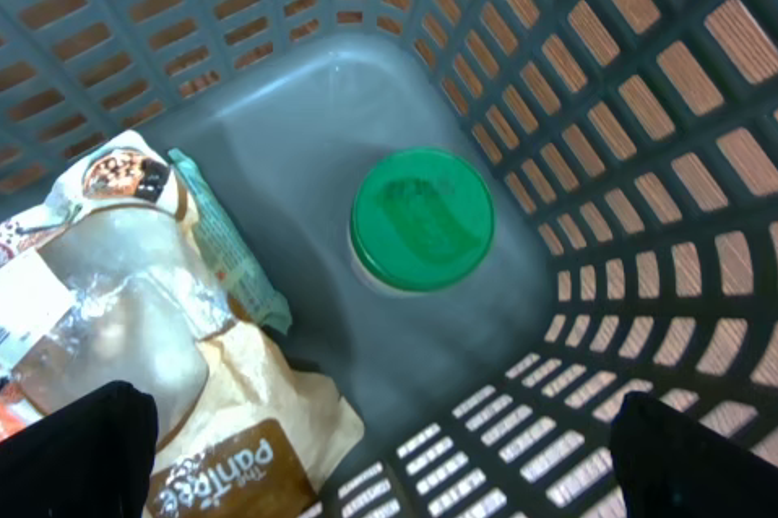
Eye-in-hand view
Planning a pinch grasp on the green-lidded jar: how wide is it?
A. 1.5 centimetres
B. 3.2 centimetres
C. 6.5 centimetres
C. 6.5 centimetres
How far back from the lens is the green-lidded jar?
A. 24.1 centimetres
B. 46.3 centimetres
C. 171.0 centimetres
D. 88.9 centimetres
A. 24.1 centimetres
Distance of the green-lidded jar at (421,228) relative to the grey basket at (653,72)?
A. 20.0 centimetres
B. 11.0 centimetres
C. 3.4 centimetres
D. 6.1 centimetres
B. 11.0 centimetres
